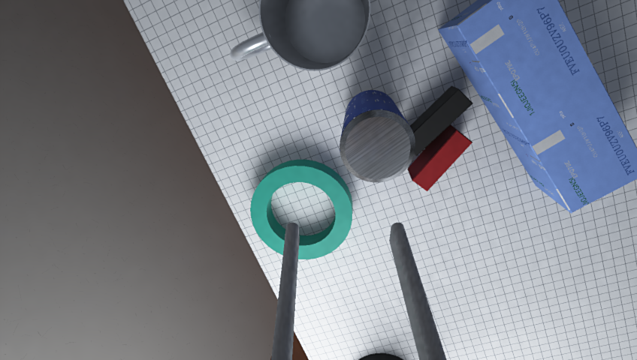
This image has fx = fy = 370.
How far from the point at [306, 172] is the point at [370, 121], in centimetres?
14.6
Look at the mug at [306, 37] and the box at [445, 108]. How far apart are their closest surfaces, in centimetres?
9.3
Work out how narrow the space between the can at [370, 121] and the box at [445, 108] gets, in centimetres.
1.0
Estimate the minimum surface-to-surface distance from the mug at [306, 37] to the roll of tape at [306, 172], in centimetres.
10.1
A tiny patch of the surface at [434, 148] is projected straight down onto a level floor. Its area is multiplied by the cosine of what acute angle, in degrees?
89
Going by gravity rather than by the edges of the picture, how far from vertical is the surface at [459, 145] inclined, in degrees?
90
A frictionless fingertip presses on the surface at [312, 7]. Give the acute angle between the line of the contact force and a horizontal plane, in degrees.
90
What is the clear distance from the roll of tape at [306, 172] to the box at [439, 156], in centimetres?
6.7
